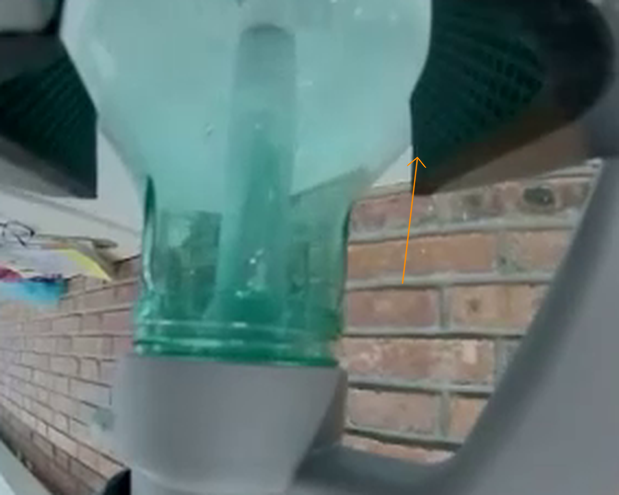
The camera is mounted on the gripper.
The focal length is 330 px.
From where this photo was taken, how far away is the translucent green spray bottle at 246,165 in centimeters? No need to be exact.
Close to 7 cm.
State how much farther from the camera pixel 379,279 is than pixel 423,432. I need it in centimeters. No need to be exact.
It's 8 cm farther away.
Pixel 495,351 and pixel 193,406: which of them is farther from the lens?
I'd go with pixel 495,351.
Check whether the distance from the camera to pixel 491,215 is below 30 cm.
No
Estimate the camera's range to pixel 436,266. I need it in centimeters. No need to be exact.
The depth is 38 cm.
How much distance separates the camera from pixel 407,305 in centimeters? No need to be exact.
Somewhere near 38 cm.
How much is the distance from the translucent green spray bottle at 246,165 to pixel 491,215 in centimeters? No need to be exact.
37 cm or so.
